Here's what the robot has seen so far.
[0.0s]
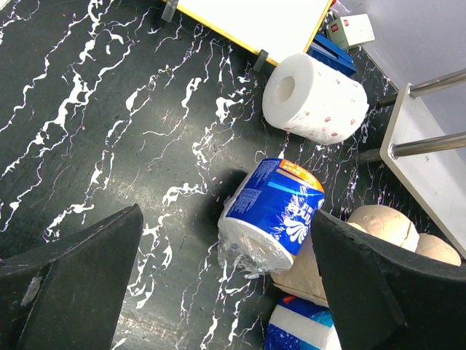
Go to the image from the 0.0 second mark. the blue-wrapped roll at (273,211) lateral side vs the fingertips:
right
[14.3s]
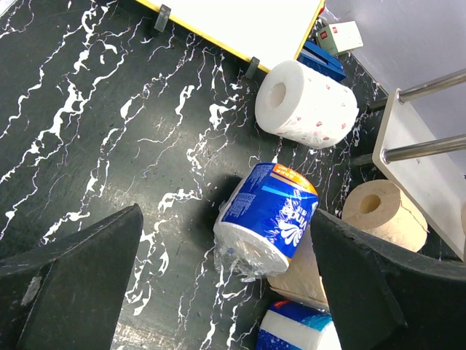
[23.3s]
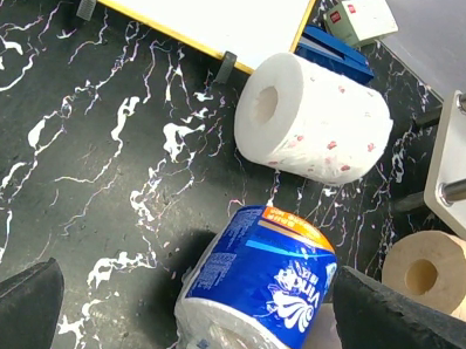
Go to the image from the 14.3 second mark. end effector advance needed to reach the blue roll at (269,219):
9.2 cm
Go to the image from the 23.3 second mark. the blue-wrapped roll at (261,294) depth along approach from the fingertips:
9.1 cm
